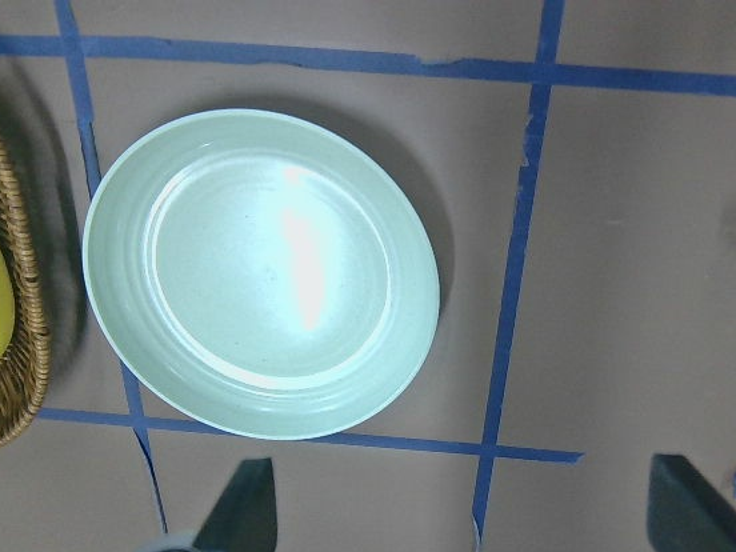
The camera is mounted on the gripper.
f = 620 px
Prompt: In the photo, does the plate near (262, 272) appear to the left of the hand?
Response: yep

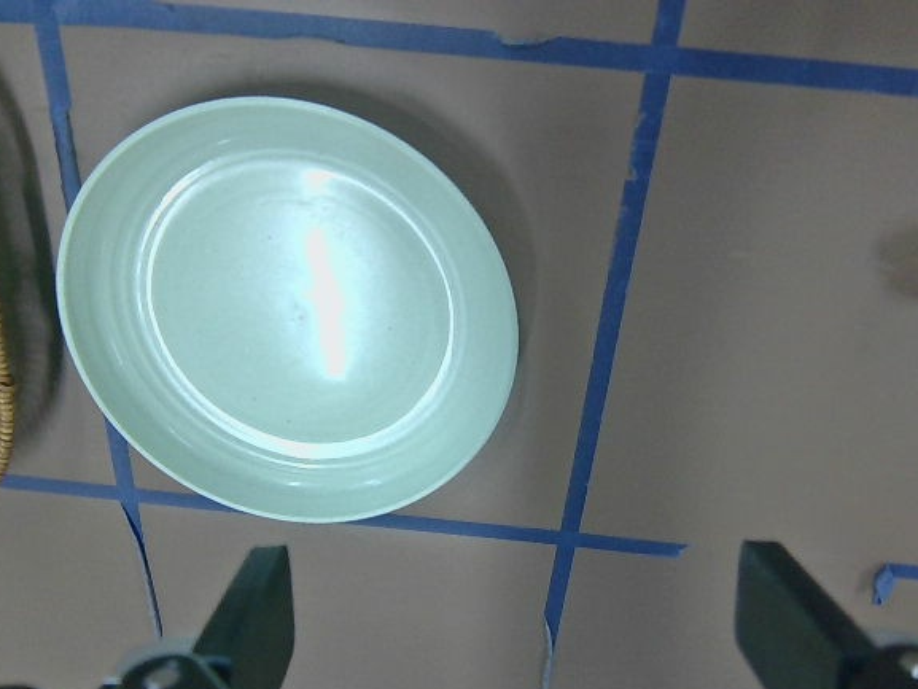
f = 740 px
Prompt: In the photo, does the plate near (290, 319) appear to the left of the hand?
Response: yep

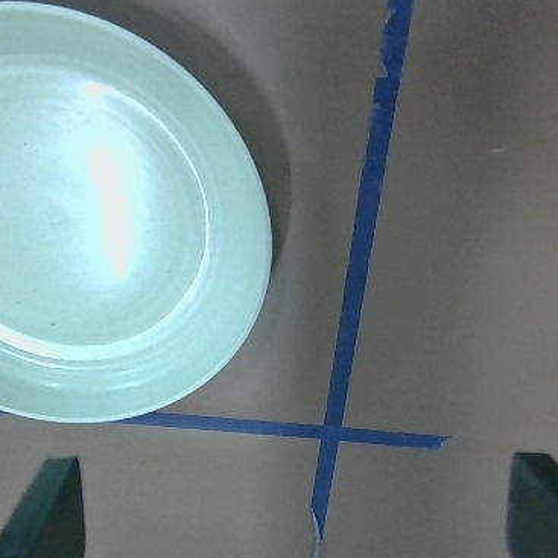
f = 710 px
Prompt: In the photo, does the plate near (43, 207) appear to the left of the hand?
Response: yep

